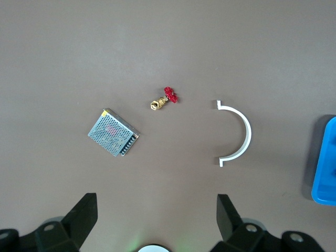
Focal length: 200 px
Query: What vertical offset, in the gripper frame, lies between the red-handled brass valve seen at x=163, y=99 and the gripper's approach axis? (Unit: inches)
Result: 4.2 inches up
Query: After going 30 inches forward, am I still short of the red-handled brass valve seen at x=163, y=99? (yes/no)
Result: no
